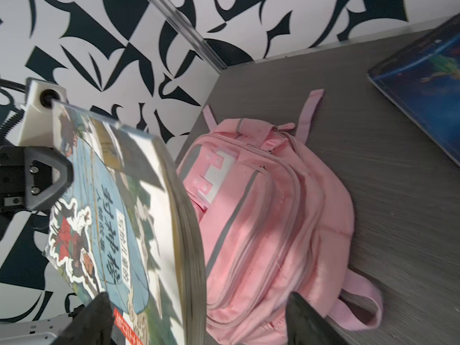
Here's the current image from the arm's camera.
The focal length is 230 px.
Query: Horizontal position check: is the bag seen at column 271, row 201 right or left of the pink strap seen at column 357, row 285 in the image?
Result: Left.
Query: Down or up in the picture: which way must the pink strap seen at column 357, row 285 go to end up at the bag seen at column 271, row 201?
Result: Up.
